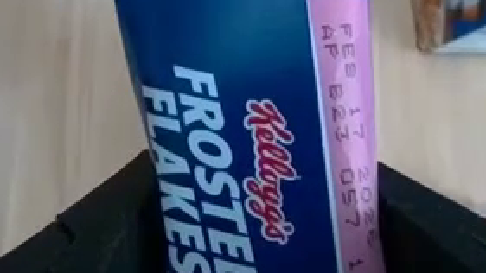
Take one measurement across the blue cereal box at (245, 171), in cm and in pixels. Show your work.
Actual size ~ 3.1 cm
Opposite edges: (158, 178), (376, 161)
Size in the image = sqrt((376 - 158)**2 + (178 - 161)**2) = 219 px
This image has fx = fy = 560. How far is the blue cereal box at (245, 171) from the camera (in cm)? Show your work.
Distance from the camera = focal length * actual size / size in the image = 560 * 3.1 / 219 = 7.9 cm
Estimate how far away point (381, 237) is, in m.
0.08
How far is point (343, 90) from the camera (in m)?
0.07
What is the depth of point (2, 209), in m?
0.33
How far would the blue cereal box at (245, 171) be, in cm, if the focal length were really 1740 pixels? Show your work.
Distance from the camera = focal length * actual size / size in the image = 1740 * 3.1 / 219 = 24.6 cm
